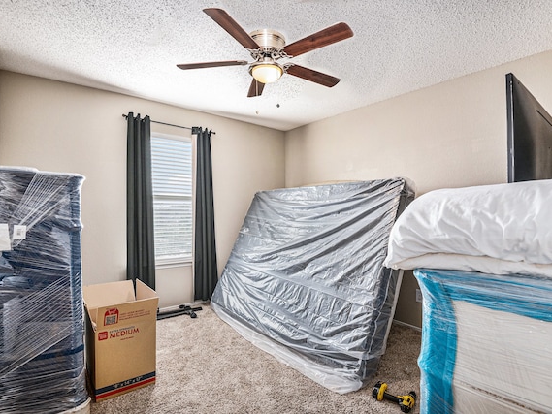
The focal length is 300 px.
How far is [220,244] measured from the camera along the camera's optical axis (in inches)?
157

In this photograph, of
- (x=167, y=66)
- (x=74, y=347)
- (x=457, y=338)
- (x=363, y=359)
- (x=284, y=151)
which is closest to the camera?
(x=457, y=338)

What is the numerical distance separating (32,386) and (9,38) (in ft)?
7.75

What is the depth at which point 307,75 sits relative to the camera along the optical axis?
84.7 inches

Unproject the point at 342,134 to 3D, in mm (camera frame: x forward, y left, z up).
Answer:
(3830, -861, 936)

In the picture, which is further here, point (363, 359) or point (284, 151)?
point (284, 151)

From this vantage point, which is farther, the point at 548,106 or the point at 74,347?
the point at 548,106

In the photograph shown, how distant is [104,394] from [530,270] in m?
2.38

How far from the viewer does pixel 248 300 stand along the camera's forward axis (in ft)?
10.3

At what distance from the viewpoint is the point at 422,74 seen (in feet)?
8.93

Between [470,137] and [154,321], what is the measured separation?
120 inches

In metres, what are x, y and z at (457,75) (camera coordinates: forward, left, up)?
(2.74, -1.67, 1.21)

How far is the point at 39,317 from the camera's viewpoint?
1.59 m

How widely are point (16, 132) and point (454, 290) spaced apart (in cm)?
358

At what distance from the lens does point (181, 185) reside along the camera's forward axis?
3682mm

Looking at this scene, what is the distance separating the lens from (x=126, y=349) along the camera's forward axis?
2.01m

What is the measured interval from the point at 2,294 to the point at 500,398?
221 centimetres

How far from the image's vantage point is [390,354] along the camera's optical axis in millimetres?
2465

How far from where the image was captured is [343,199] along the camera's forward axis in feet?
9.37

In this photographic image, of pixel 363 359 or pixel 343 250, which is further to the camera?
pixel 343 250

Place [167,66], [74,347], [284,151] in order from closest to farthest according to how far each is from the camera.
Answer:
1. [74,347]
2. [167,66]
3. [284,151]

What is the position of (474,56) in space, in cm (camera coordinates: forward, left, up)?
(241, -161, 122)

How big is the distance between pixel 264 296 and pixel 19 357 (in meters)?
1.90
